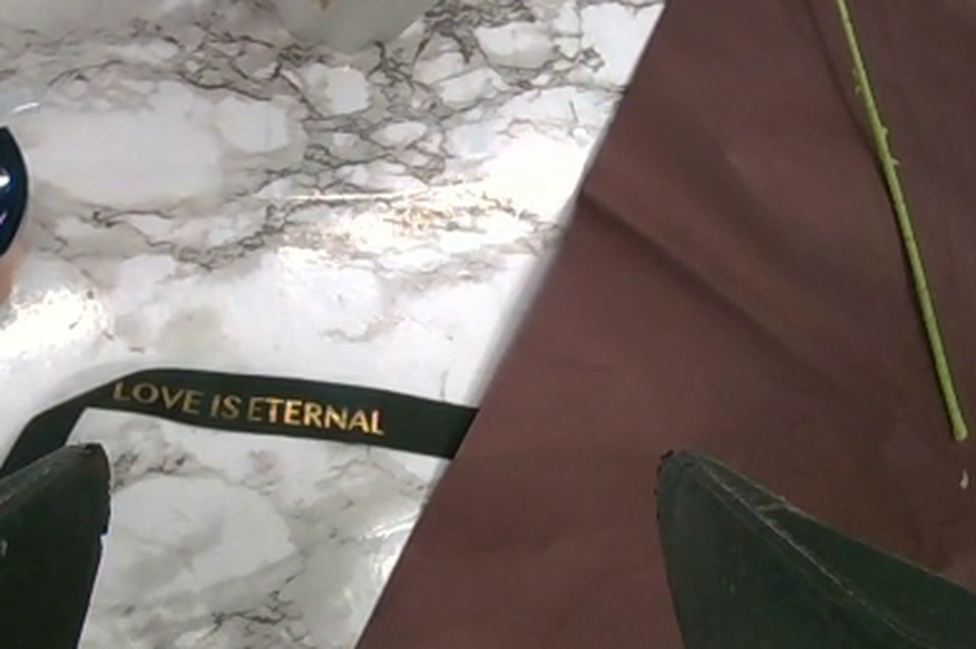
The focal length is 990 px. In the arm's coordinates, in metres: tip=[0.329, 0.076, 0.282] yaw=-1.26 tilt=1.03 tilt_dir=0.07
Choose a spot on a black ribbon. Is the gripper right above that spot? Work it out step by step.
Black ribbon: at (288, 408)
Where the gripper would land: (158, 462)
Gap right in the picture ≈ 0.052 m
Gap up in the picture ≈ 0.022 m
Picture right, in the arm's axes = (cos(yaw), sin(yaw)) = (cos(-1.26), sin(-1.26)) = (0.306, -0.952)
Picture up, in the arm's axes = (-sin(yaw), cos(yaw)) = (0.952, 0.306)
Move = gap right * picture right + gap up * picture up = 0.052 * (0.306, -0.952) + 0.022 * (0.952, 0.306) = (0.037, -0.043) m
New position = tip + move = (0.329, 0.076) + (0.037, -0.043) = (0.366, 0.033) m
Length of the move = sqrt(0.037^2 + (-0.043)^2) = 0.057 m
Lined up (within 0.02 m)? 0.057 >= 0.02, so no
